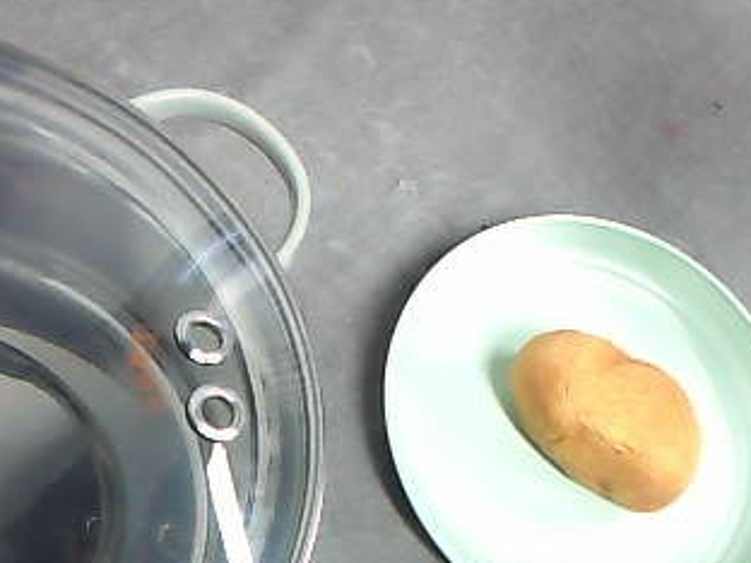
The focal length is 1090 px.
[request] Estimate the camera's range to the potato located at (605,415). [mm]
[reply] I'd say 474mm.
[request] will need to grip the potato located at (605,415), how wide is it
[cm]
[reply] That'd be about 6.0cm.
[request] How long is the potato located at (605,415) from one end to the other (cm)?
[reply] Best guess, 9.4cm.
